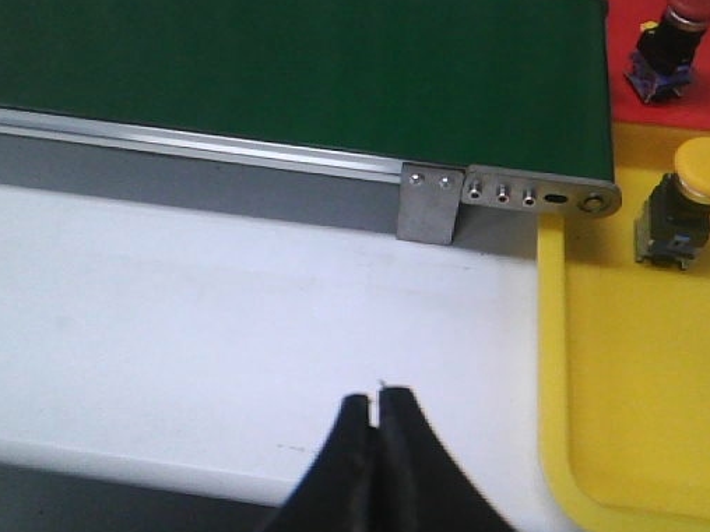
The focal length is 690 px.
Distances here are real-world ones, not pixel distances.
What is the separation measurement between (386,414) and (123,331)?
30.4cm

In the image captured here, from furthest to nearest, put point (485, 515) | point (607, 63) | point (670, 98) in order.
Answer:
point (670, 98) → point (607, 63) → point (485, 515)

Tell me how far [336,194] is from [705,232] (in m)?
0.210

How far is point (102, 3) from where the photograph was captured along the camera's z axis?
41.5 cm

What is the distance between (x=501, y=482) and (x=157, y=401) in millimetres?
176

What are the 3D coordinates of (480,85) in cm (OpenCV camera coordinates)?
(7.0, -10.1, 38.4)

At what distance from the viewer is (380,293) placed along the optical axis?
1.285 ft

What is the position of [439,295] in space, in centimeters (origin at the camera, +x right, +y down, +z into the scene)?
(4.8, 1.7, 39.1)

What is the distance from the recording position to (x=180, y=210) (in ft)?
1.387

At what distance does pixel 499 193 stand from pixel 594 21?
0.458ft

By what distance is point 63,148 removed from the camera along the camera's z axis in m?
0.448

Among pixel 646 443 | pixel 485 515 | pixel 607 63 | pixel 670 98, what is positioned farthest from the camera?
pixel 670 98

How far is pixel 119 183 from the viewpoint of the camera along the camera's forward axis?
1.422 ft

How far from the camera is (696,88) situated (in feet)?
1.568

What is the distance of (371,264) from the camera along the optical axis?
402 millimetres

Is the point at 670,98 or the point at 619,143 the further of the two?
the point at 670,98

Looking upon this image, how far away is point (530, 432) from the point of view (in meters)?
0.346

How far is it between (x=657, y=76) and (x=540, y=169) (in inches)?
6.44

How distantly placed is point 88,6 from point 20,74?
6.4 centimetres

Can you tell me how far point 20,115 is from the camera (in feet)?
1.213

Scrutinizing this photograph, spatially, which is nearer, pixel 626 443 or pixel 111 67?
pixel 626 443

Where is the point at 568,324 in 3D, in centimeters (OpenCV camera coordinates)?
(11.8, 3.2, 37.9)

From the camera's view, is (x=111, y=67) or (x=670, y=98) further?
(x=670, y=98)
